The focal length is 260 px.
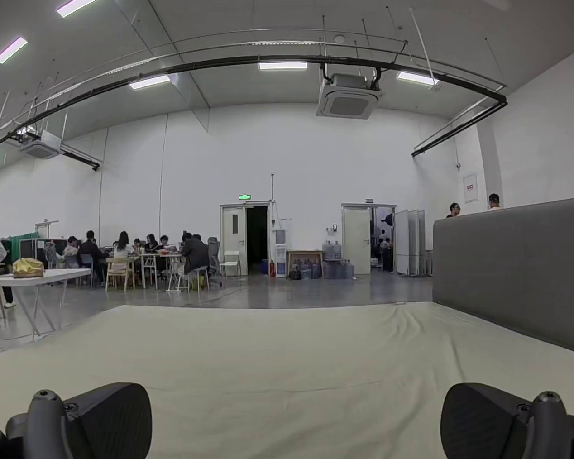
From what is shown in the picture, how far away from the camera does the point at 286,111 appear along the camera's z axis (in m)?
7.54

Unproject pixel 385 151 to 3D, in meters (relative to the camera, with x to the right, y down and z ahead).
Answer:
(3.052, -2.495, 7.537)

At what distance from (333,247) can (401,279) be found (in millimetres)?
2020

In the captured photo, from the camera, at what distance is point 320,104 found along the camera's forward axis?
422.7cm

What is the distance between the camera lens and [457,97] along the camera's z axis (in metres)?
6.08

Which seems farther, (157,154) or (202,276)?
(157,154)

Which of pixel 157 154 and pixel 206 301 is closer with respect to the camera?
pixel 206 301

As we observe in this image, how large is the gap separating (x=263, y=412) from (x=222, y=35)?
612.4cm

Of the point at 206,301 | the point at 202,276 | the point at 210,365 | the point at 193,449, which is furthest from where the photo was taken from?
the point at 202,276

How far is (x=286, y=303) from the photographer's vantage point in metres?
3.90

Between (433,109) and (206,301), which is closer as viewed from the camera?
(206,301)

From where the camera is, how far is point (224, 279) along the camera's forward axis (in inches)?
259.61

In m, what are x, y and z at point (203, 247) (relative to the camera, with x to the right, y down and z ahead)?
(-1.608, 0.323, 4.793)

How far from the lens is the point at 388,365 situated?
2.089ft

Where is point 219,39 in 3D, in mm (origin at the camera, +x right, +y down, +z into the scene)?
(-1439, -4106, 4478)

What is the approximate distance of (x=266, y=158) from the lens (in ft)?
24.45

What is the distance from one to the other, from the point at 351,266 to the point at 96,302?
5.79 m

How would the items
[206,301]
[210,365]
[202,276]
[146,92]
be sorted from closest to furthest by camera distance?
[210,365]
[206,301]
[202,276]
[146,92]

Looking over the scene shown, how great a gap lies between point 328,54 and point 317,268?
5306 millimetres

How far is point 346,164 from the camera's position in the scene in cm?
748.9

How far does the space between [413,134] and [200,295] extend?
788.9 centimetres

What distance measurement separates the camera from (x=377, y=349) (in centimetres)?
77.3

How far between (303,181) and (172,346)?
692.5 cm
